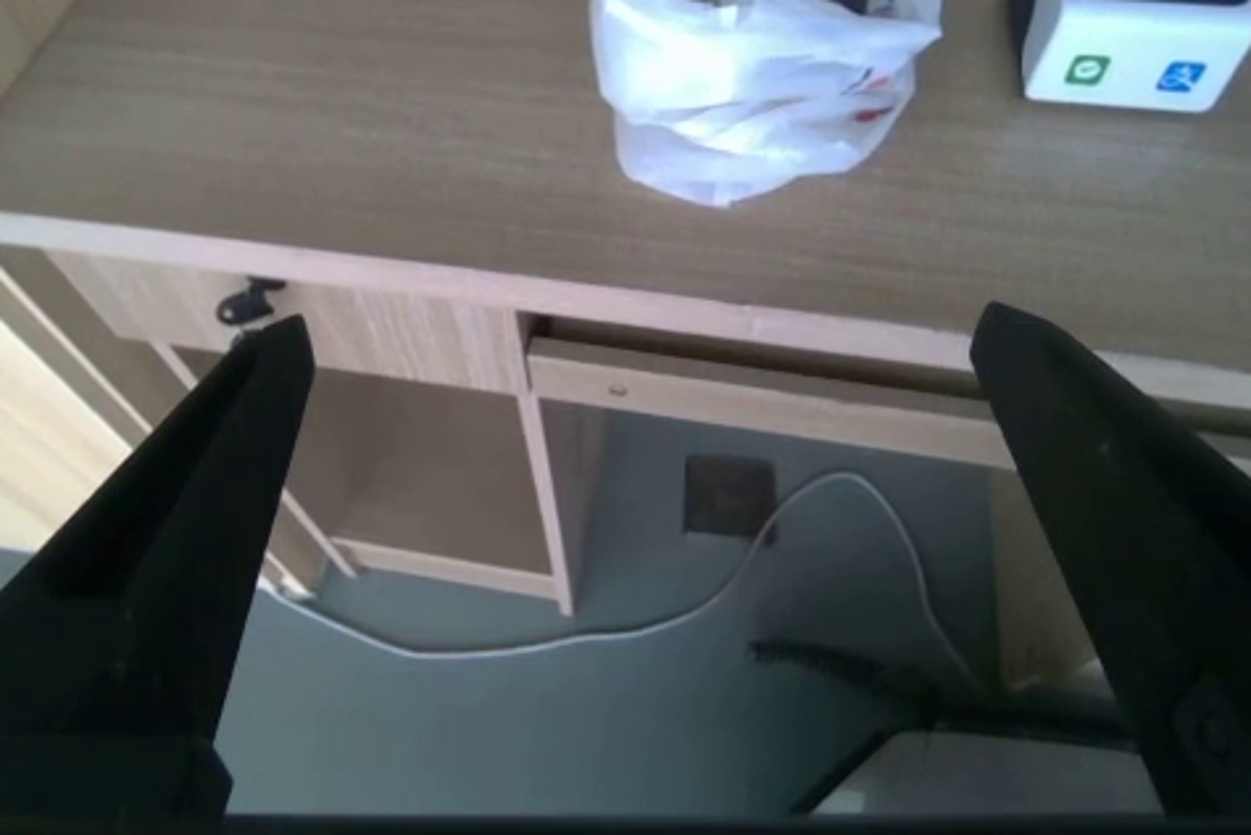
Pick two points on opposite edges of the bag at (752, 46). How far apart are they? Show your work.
Physical size ≈ 14.3 cm
Edge pixels: (593, 46), (925, 46)
Apparent size = 925 − 593 = 332 px
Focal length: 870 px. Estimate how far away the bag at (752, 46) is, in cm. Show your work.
Depth = focal length × physical size / apparent size = 870 × 14.3 / 332 = 37.5 cm
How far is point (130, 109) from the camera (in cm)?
45.6
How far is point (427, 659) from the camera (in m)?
0.93
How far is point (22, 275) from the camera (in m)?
0.49
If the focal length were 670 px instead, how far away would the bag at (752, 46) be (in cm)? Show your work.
Depth = focal length × physical size / apparent size = 670 × 14.3 / 332 = 28.9 cm
